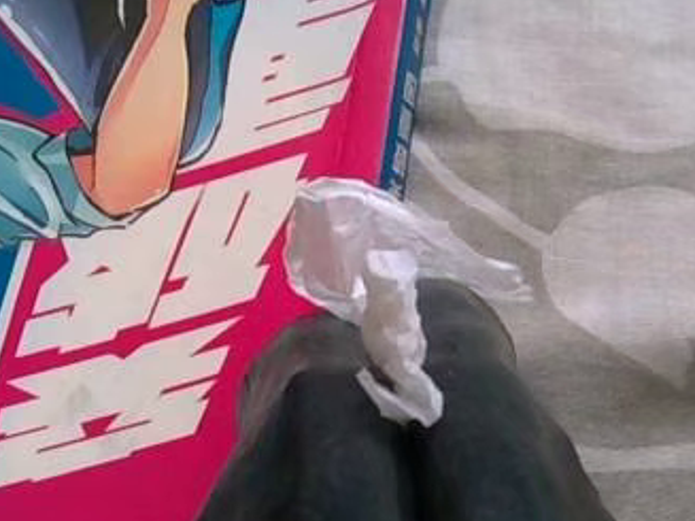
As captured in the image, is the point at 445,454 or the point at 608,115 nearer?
the point at 445,454

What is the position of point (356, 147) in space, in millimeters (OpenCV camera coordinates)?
(1, -16, 127)

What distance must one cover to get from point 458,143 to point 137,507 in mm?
70

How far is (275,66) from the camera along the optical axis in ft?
0.438

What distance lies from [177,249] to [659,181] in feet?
0.234

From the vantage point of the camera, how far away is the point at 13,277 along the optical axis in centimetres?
12.6

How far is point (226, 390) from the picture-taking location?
0.377 ft

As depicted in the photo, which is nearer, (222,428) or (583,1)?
(222,428)

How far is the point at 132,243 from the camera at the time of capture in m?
0.125

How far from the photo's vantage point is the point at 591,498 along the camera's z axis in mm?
84

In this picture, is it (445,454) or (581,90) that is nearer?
(445,454)

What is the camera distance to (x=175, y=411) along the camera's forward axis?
115 millimetres

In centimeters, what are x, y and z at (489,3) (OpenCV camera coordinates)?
(2.3, -4.1, 14.2)

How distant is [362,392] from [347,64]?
67 millimetres

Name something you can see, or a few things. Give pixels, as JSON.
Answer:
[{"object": "small white paper scrap", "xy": [377, 266]}]

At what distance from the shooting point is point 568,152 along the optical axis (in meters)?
0.130

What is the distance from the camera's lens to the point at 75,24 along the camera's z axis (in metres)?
0.141

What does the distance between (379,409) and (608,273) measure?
0.058 meters
